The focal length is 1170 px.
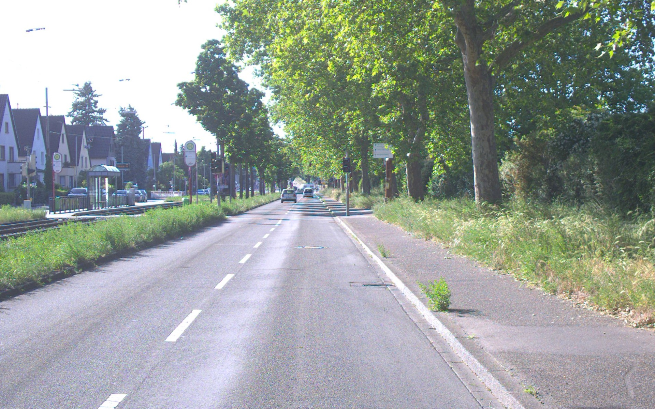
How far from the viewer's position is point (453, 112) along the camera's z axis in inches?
2041

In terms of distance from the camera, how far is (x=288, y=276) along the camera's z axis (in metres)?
20.7

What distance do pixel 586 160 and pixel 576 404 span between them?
121ft

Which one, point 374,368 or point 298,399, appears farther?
point 374,368

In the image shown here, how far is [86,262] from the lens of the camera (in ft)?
69.6

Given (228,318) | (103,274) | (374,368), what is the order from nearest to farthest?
(374,368)
(228,318)
(103,274)

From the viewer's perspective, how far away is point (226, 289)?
59.1ft

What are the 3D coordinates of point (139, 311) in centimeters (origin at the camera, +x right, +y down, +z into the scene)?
(-237, 140, 1486)

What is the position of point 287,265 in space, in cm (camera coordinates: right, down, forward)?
(-76, 130, 2358)

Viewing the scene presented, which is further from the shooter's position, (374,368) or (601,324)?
(601,324)

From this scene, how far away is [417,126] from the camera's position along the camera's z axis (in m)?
42.6

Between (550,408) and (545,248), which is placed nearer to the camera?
(550,408)

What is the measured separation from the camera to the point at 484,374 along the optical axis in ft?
32.0

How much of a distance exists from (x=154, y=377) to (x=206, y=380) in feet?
1.44

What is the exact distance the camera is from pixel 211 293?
1736cm

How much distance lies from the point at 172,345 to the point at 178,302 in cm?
429

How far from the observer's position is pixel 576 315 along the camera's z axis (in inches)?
525

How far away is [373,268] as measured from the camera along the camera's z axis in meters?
22.9

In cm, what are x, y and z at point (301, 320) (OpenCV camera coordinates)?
(-28, 142, 1389)

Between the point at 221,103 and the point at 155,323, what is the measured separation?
6073 cm

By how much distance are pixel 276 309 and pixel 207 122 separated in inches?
2293

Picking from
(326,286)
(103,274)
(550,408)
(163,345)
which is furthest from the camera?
(103,274)

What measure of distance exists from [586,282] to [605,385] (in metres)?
6.41
